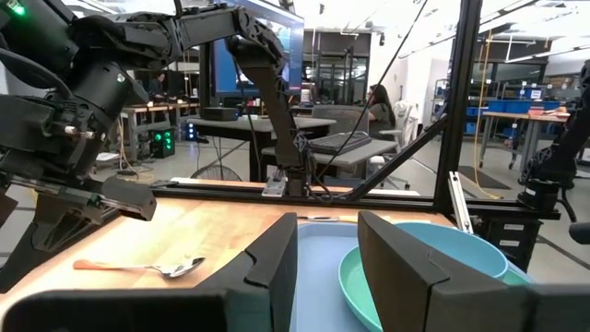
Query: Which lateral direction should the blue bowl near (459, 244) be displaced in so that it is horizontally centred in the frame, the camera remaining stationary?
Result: Left
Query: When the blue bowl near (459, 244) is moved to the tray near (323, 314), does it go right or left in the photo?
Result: Left
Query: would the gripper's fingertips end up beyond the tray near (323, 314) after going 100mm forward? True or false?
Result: False
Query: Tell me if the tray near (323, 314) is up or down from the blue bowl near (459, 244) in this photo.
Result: Down
